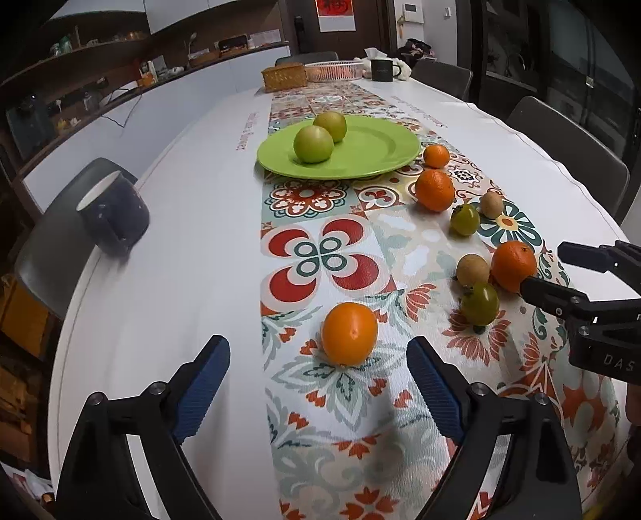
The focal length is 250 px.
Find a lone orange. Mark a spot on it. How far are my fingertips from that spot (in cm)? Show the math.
Where the fingertips would meet: pixel (317, 336), depth ≈ 13.1 cm
Lone orange: pixel (349, 333), depth ≈ 12.6 cm
Ahead = object depth - fingertip depth = 12.6 - 13.1 = -0.5 cm
Right of the fingertips ≈ 1.7 cm
Down from the fingertips ≈ -0.2 cm
Distance = √(ahead² + right² + down²) = √((-0.5)² + 1.7² + (-0.2)²) = 1.8 cm
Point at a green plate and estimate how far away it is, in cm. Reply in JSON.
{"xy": [372, 154], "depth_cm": 28.7}
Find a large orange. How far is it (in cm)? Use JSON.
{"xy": [514, 266], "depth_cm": 13.5}
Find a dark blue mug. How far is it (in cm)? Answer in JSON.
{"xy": [114, 218], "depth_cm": 21.1}
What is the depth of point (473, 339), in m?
0.14
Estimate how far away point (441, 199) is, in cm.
19.3
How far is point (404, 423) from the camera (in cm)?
11.5
